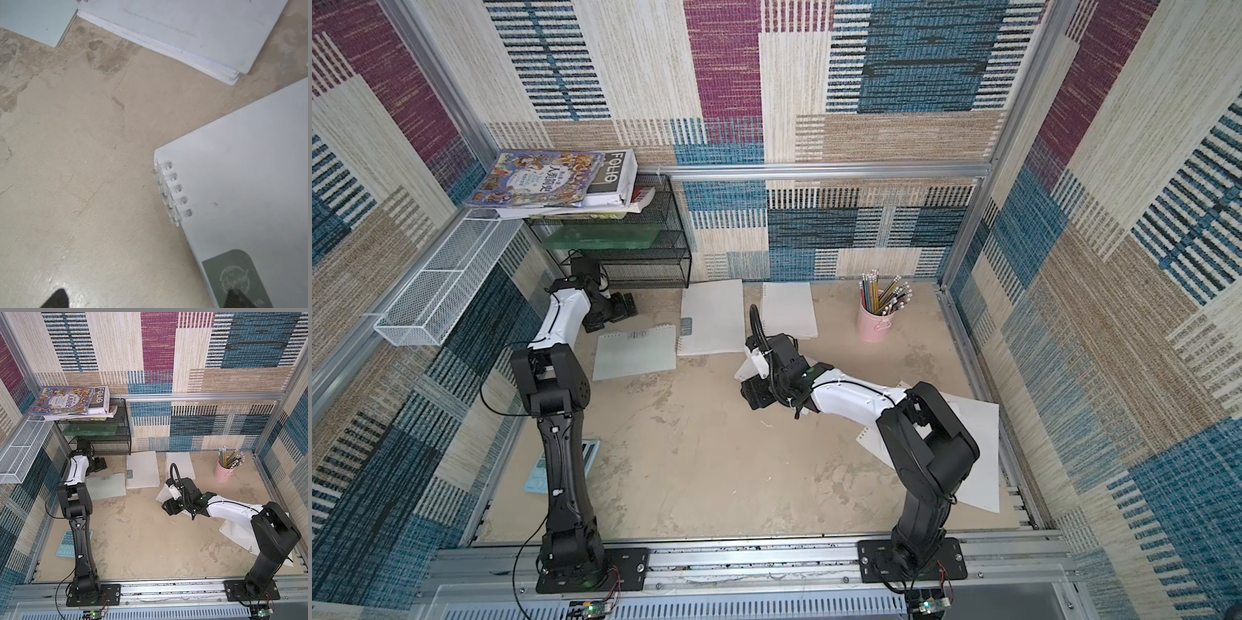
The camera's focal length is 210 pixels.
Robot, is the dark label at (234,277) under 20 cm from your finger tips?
yep

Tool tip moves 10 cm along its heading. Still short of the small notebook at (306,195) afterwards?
nope

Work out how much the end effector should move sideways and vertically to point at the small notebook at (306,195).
11.4 cm to the right, 1.3 cm up

